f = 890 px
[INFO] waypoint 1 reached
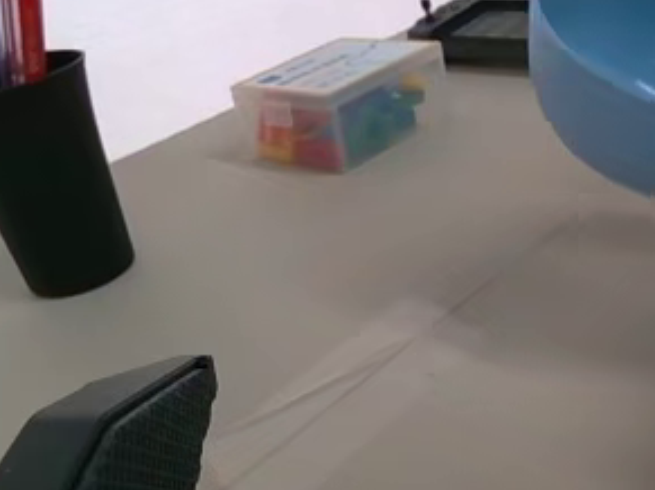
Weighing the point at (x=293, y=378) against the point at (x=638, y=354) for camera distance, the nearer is the point at (x=638, y=354).
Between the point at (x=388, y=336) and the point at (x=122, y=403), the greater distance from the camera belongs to the point at (x=388, y=336).
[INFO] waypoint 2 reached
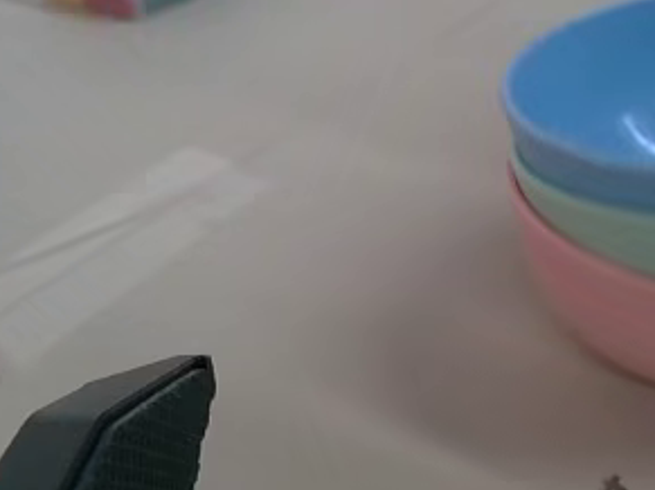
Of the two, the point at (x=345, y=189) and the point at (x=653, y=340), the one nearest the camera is the point at (x=653, y=340).
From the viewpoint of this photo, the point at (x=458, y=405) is 25.0 cm away.
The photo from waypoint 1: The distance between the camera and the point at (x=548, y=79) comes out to 33.1 cm.
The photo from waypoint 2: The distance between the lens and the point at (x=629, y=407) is 23.8 cm.
